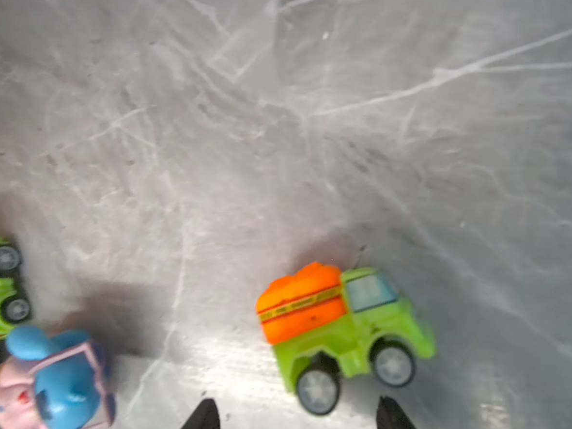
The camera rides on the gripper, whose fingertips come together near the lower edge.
Tell me whether the hand should shift up or down, as the wrist camera sees it, to point at the orange-topped green truck located at column 342, row 326.
Answer: up
sideways move needed to align with the orange-topped green truck located at column 342, row 326 (metres)?
Answer: right by 0.014
Along the viewing direction, how far away is the orange-topped green truck located at column 342, row 326 (metres)?
Answer: 0.094
